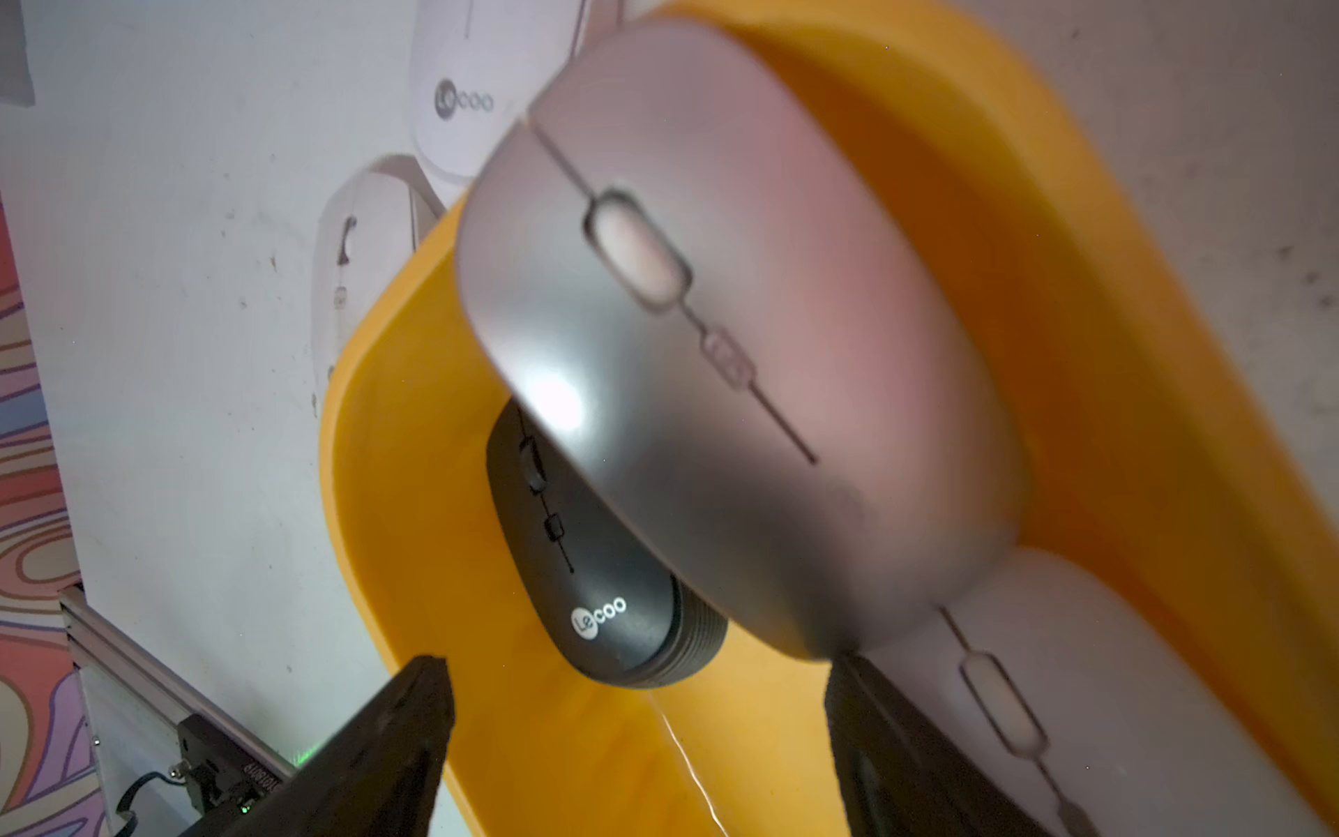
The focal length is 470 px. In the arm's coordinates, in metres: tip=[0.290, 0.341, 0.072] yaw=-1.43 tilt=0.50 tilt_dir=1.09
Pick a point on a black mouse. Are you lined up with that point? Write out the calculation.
Black mouse: pixel (630, 626)
Going straight down, the gripper lands at: (731, 548)
Gap right in the image ≈ -0.022 m
Gap up in the image ≈ -0.014 m
Image right, in the arm's axes = (cos(yaw), sin(yaw)) = (cos(-1.43), sin(-1.43)) = (0.140, -0.990)
Image up, in the arm's axes = (-sin(yaw), cos(yaw)) = (0.990, 0.140)
Move = gap right * image right + gap up * image up = -0.022 * (0.140, -0.990) + (-0.014) * (0.990, 0.140) = (-0.017, 0.020) m
Goal = tip + move = (0.290, 0.341) + (-0.017, 0.020) = (0.273, 0.361) m
Length of the move = sqrt((-0.017)^2 + 0.020^2) = 0.026 m
Lined up (within 0.02 m)? 0.026 >= 0.02, so no
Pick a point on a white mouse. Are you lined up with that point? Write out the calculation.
White mouse: pixel (374, 224)
Going straight down, the gripper lands at: (731, 548)
Gap right in the image ≈ -0.127 m
Gap up in the image ≈ 0.099 m
Image right, in the arm's axes = (cos(yaw), sin(yaw)) = (cos(-1.43), sin(-1.43)) = (0.140, -0.990)
Image up, in the arm's axes = (-sin(yaw), cos(yaw)) = (0.990, 0.140)
Move = gap right * image right + gap up * image up = -0.127 * (0.140, -0.990) + 0.099 * (0.990, 0.140) = (0.080, 0.140) m
Goal = tip + move = (0.290, 0.341) + (0.080, 0.140) = (0.370, 0.481) m
Length of the move = sqrt(0.080^2 + 0.140^2) = 0.161 m
Lined up (within 0.02 m)? 0.161 >= 0.02, so no
